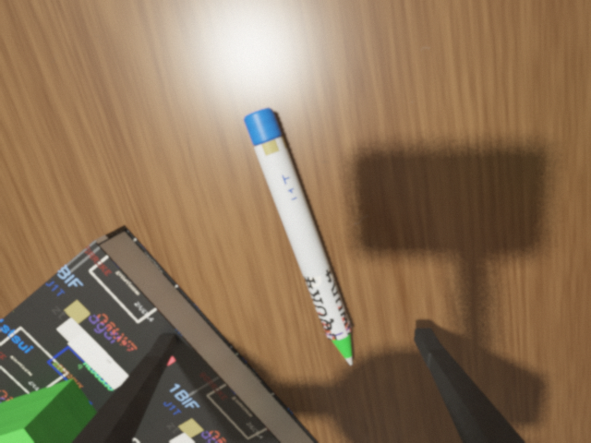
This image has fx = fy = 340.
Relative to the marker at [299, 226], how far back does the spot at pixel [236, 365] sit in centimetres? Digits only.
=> 3.3
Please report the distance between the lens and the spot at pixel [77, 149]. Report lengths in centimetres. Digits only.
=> 15.8
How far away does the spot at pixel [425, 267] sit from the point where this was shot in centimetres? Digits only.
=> 15.8
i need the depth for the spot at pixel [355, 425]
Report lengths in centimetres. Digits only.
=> 18.8
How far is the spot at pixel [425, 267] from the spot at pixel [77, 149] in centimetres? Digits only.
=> 17.0
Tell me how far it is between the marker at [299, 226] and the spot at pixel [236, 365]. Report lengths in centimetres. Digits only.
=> 8.6
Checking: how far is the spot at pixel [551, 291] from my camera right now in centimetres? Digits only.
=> 15.5
